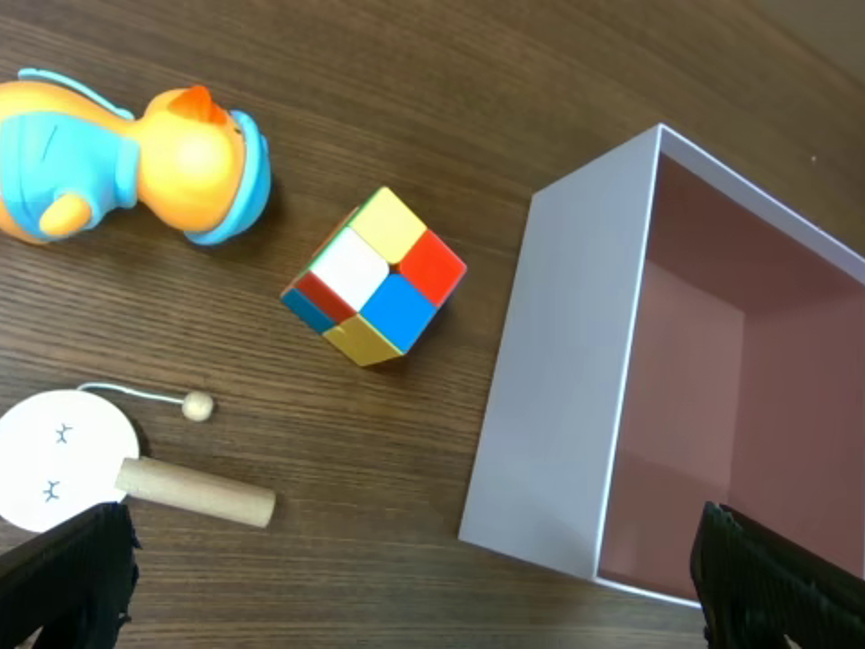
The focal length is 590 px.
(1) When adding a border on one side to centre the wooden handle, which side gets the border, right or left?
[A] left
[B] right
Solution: [A]
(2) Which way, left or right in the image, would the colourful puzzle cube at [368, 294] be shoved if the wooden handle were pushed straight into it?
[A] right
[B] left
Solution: [A]
